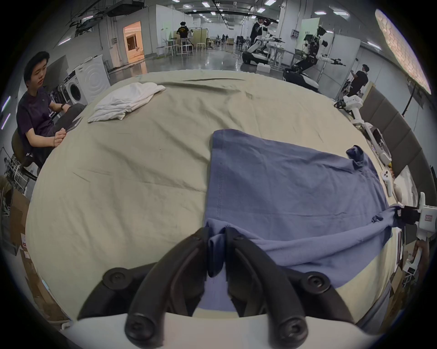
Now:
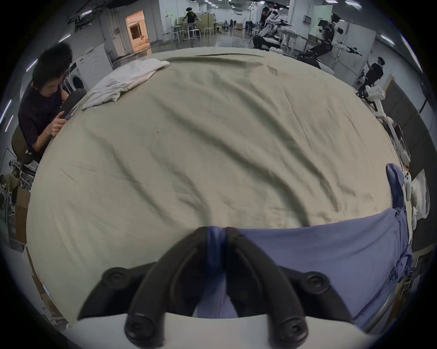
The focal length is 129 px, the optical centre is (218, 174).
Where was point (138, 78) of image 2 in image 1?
[140, 101]
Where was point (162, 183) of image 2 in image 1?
[165, 183]
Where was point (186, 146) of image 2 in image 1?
[181, 160]
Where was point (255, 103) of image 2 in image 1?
[229, 127]
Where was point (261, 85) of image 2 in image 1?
[236, 111]
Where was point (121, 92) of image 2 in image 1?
[126, 112]
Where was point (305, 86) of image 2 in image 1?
[276, 106]
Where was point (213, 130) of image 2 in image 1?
[198, 148]
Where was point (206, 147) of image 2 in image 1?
[194, 160]
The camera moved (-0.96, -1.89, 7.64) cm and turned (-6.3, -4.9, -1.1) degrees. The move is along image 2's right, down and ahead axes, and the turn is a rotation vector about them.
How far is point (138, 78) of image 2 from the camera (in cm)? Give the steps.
In image 1: (140, 101)
Lens distortion: too large to triangulate
Depth ≈ 23.6 cm
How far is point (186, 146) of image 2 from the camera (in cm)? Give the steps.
In image 1: (181, 160)
Lens distortion: small
With the camera's turn undone = (181, 160) rotated by (6.3, 4.9, 1.1) degrees = (193, 145)
Shift in x = 193 - 186 = 7 px, too small to triangulate
Depth ≈ 14.9 cm
